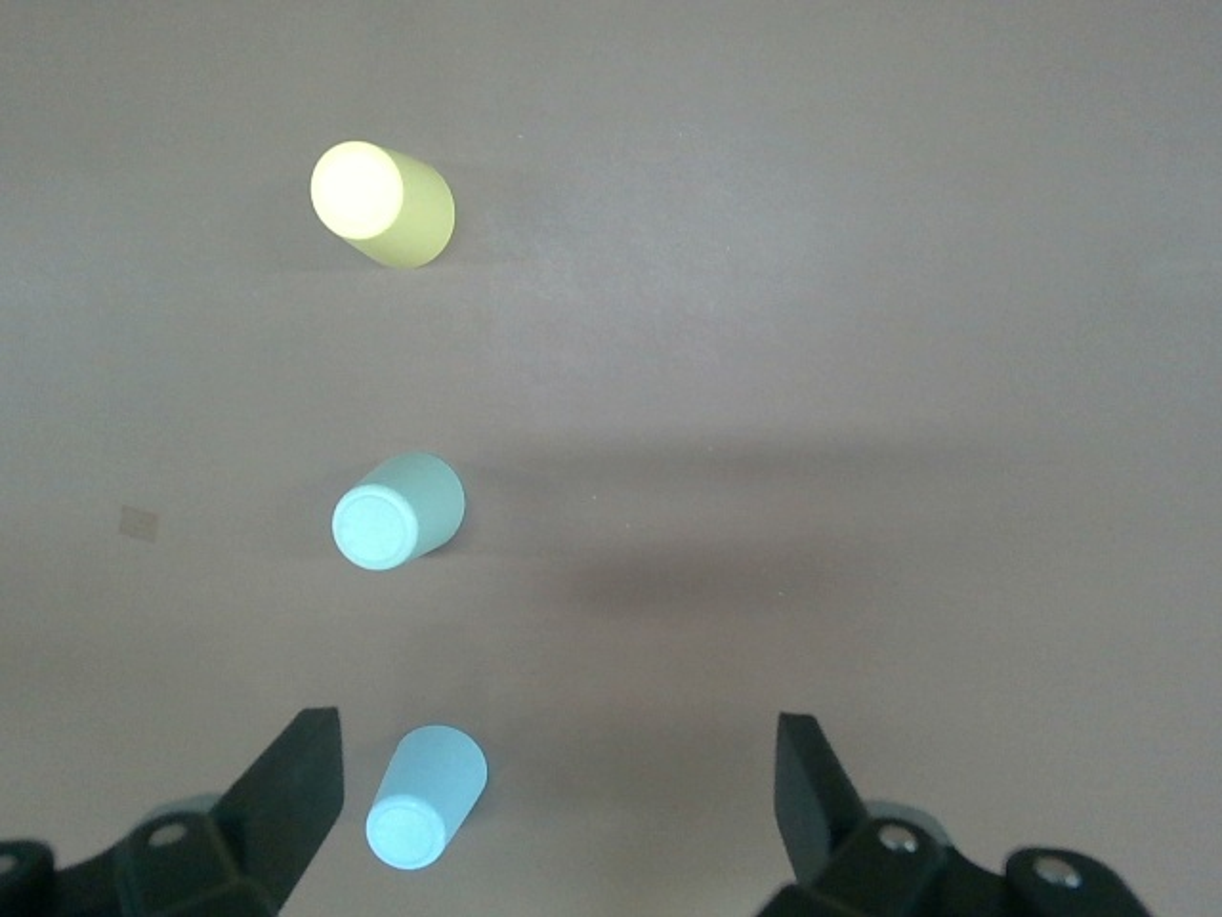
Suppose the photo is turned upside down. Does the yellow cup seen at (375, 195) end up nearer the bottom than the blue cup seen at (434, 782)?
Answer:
yes
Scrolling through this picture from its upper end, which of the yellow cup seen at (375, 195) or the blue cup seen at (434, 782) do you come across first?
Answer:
the yellow cup
